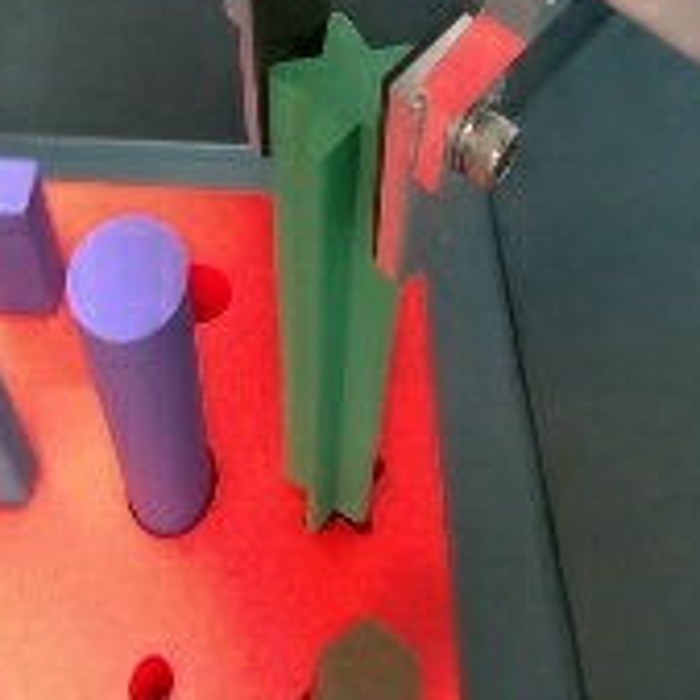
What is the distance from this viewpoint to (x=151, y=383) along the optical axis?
0.585ft

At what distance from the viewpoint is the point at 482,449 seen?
33.5cm

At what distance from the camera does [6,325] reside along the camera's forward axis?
0.274 m

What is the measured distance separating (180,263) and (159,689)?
0.131 metres

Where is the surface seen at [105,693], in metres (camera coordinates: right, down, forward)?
(-0.084, 0.088, 0.221)

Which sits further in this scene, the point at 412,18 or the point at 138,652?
the point at 412,18

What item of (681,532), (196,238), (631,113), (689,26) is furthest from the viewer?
(631,113)

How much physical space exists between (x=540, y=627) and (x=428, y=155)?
233 millimetres

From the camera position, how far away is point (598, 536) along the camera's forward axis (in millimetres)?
298

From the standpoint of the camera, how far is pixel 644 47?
0.352m

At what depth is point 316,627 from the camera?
0.786 ft

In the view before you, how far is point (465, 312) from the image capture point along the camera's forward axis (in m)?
0.368

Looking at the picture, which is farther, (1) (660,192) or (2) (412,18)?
(2) (412,18)

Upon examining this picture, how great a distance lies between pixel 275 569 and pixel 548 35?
0.283 m

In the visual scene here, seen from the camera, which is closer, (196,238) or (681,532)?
(681,532)

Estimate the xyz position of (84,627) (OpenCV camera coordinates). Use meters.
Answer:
(-0.095, 0.074, 0.229)

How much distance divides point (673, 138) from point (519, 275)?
0.301 feet

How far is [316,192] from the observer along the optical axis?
13.9 cm

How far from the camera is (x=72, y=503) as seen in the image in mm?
247

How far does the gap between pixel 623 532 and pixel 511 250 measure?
138 millimetres

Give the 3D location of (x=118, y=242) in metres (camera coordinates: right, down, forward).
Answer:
(-0.064, -0.022, 0.175)

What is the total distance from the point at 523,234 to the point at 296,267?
0.244m

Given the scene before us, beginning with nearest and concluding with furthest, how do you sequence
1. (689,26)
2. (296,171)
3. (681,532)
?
(689,26)
(296,171)
(681,532)
